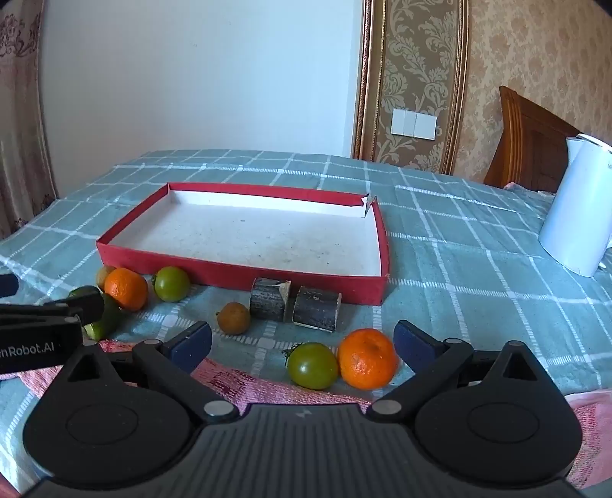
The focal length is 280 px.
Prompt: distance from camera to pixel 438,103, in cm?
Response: Estimated at 80.6 cm.

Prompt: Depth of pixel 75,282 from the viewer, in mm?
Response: 251 mm or so.

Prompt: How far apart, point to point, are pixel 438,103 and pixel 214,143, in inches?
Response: Just about 31.0 in.

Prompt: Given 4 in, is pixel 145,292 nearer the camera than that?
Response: no

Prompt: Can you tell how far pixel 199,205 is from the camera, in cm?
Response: 40.8 cm from the camera.

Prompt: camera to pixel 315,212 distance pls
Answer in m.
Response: Its depth is about 0.403 m.

